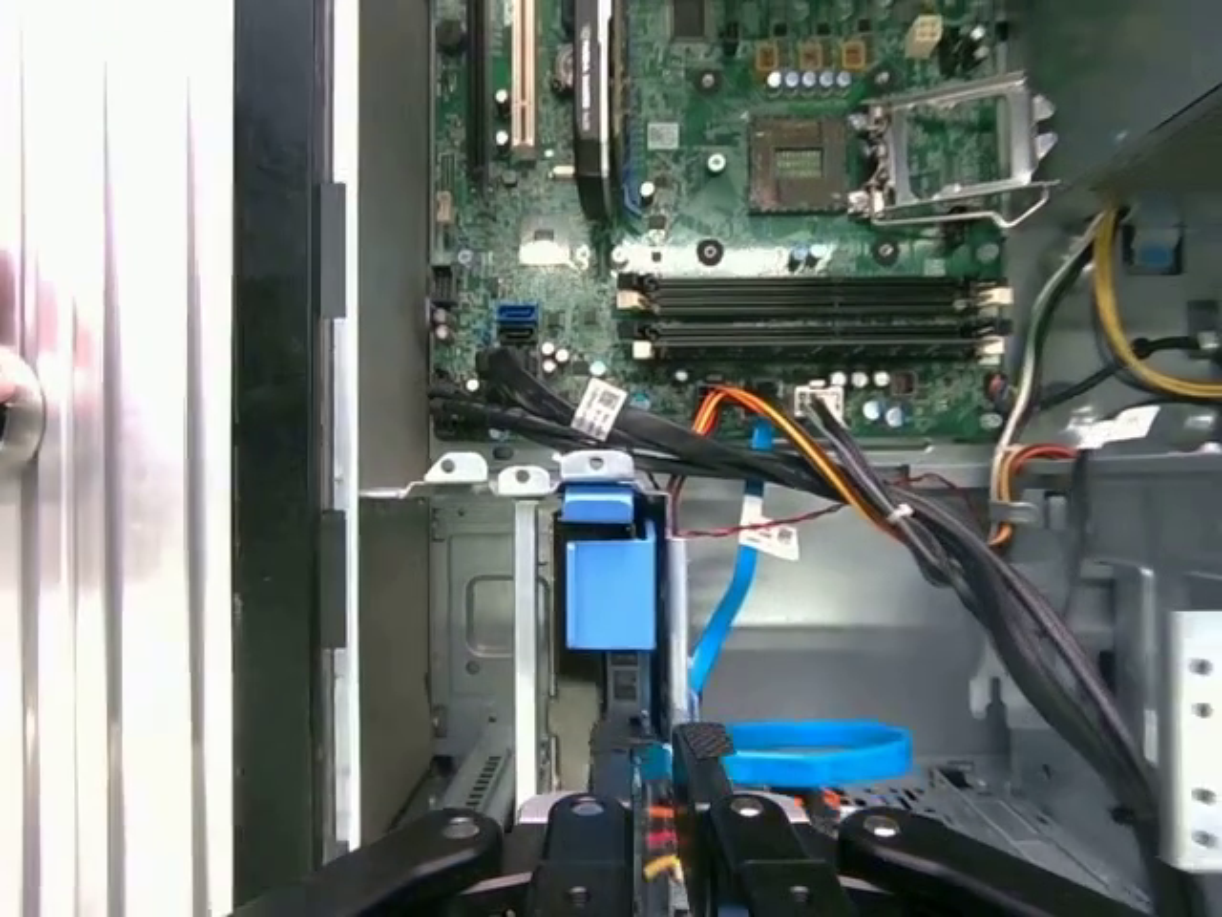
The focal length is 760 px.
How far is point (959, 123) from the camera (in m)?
0.320
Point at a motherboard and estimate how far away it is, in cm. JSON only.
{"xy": [652, 163], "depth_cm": 32.5}
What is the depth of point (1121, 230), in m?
0.328
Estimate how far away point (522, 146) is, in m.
0.315
